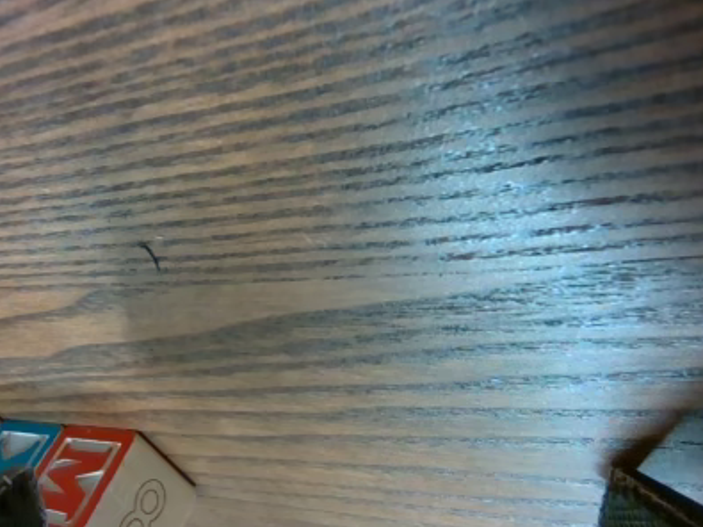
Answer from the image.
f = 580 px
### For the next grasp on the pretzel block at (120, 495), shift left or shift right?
Left for the pretzel block at (120, 495).

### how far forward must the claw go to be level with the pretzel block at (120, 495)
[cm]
Approximately 3.6 cm.

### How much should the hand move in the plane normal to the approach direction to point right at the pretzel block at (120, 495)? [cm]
Go 4.9 cm to the left and 3.6 cm down.

